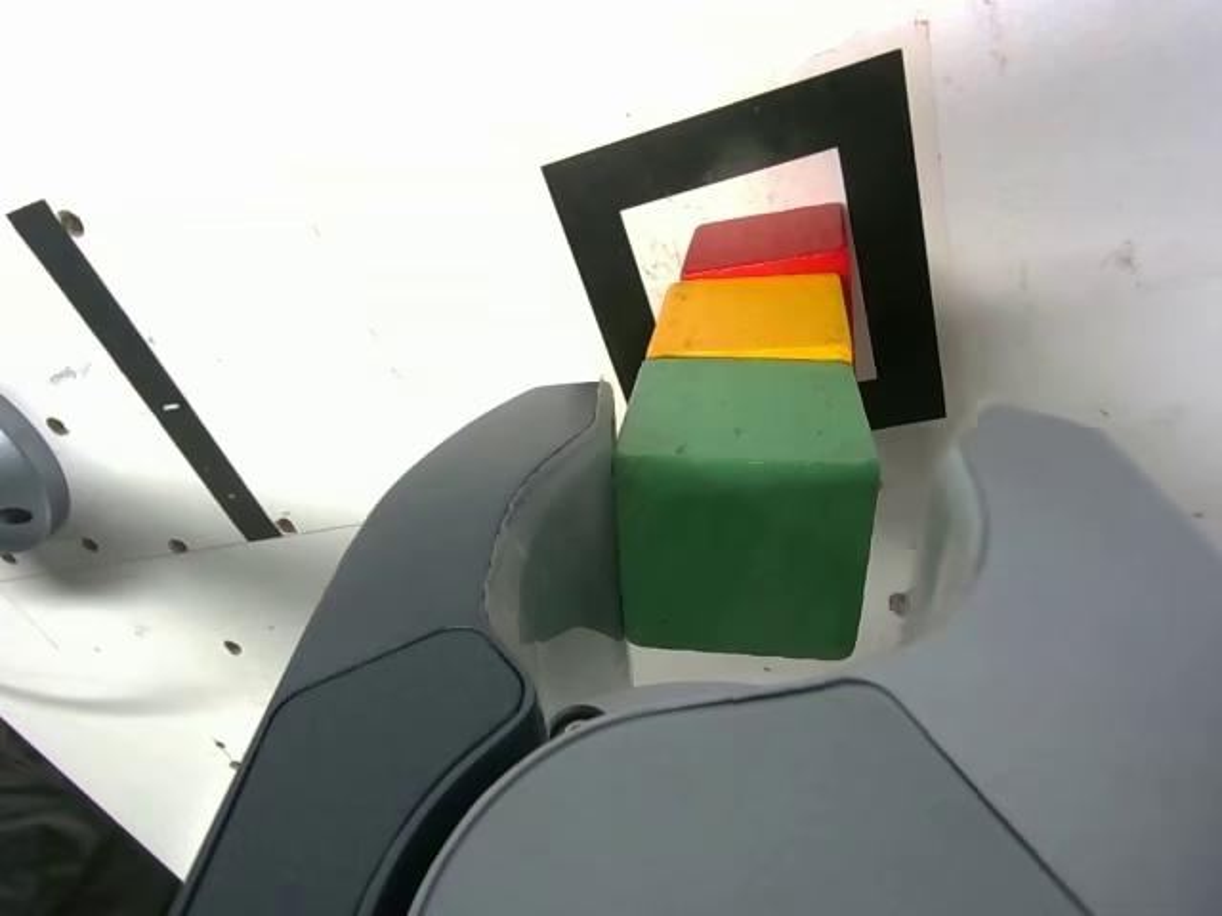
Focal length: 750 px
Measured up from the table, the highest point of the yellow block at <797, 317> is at 8.1 centimetres.
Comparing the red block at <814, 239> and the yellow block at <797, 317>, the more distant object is the red block.
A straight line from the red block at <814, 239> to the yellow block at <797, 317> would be 3.9 centimetres long.
